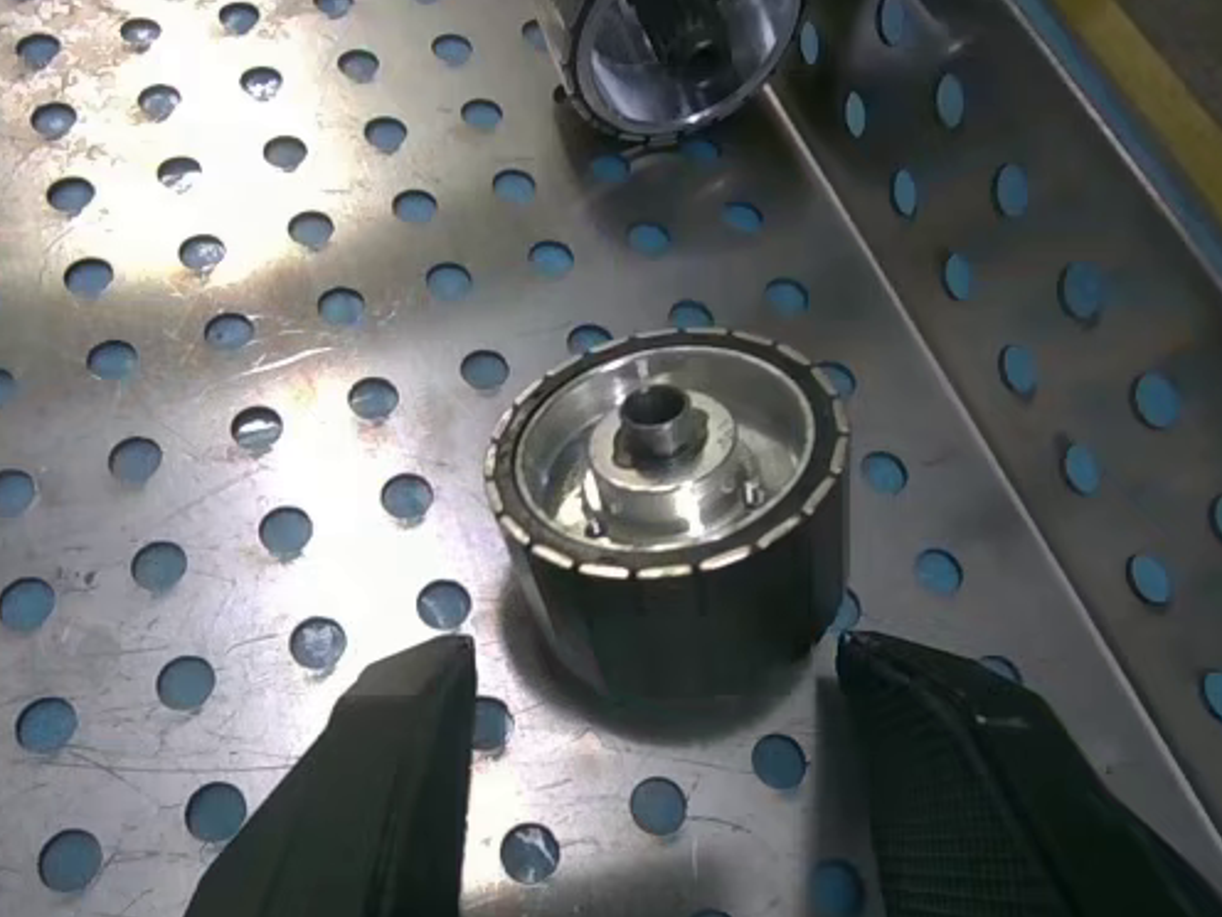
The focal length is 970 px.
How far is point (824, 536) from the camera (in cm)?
9.6
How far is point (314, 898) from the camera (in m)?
0.07
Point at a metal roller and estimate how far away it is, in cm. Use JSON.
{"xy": [666, 476], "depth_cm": 10.0}
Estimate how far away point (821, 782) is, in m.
0.11
